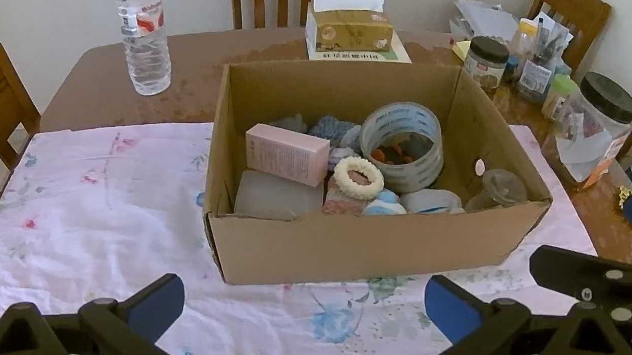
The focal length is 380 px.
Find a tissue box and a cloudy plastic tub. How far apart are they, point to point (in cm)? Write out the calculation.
Tissue box: at (349, 29), depth ≈ 56.3 cm
Cloudy plastic tub: at (278, 197), depth ≈ 35.7 cm
Gap in the image plane ≈ 28.4 cm
Depth gap = 56.3 - 35.7 = 20.6 cm
Straight-line distance = sqrt(gap in the image plane^2 + depth gap^2) = sqrt(28.4^2 + 20.6^2) = 35.1 cm
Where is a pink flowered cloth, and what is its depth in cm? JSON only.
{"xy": [106, 213], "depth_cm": 37.5}
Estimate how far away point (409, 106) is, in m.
0.38
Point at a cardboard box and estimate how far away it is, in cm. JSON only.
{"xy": [359, 247], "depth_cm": 28.8}
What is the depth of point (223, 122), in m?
0.36
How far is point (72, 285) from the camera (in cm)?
31.7
